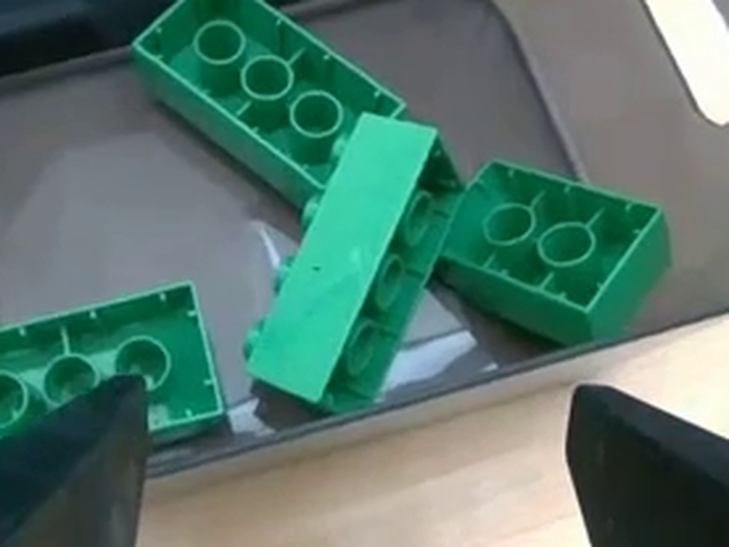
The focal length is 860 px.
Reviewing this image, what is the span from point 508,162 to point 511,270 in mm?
30

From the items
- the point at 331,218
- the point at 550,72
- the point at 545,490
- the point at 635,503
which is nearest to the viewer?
the point at 635,503

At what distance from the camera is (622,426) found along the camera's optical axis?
9.4 centimetres

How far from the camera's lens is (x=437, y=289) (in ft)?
0.740

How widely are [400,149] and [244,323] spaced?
6.2cm

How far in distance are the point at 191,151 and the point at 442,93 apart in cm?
7.3

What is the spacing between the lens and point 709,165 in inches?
7.60

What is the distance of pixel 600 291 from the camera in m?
0.192

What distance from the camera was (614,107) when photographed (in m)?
0.228

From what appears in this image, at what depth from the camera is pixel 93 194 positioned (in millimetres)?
227

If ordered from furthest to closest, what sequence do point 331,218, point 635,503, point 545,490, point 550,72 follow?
point 550,72 → point 545,490 → point 331,218 → point 635,503

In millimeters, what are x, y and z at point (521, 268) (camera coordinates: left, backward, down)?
(-37, -208, -1)

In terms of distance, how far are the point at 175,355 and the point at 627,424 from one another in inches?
4.67

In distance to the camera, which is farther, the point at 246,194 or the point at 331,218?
the point at 246,194

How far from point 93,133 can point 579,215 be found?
0.130 metres

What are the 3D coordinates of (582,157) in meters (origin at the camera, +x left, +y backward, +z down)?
(-0.058, -0.239, -0.031)

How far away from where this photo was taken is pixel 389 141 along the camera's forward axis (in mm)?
192

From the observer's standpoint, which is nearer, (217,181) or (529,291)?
(529,291)

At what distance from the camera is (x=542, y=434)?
0.216 metres

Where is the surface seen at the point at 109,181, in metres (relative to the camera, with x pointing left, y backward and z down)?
(0.069, -0.228, -0.025)

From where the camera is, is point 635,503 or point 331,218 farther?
point 331,218

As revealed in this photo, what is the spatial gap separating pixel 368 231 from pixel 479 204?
41 mm

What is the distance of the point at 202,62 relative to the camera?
21.5 centimetres
